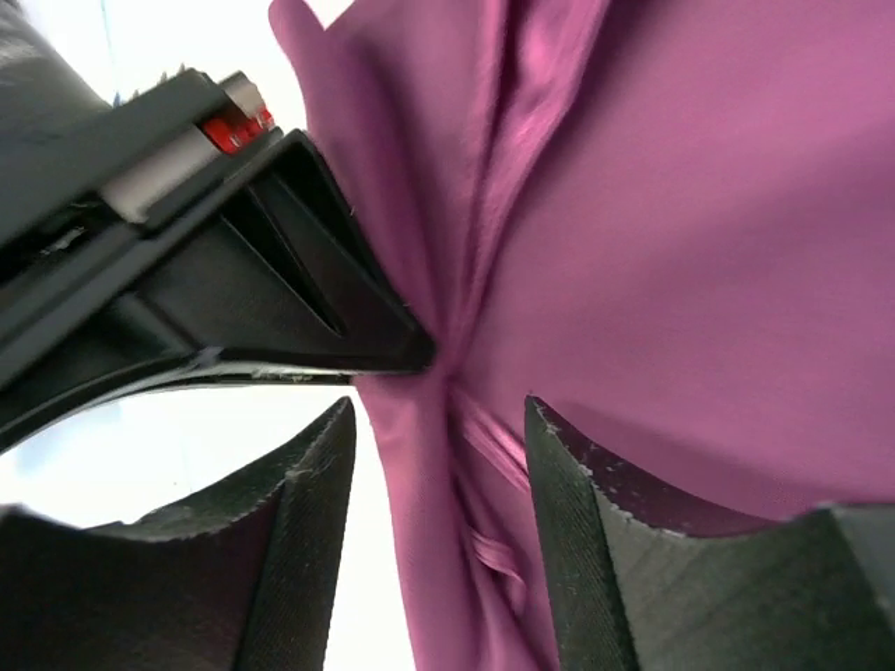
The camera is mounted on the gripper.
is the cloth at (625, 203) more right than the gripper fingers
(1) Yes (2) No
1
Is the cloth beyond where the jaws end up after a 2 cm advance along their pointing direction?
(1) Yes (2) No
1
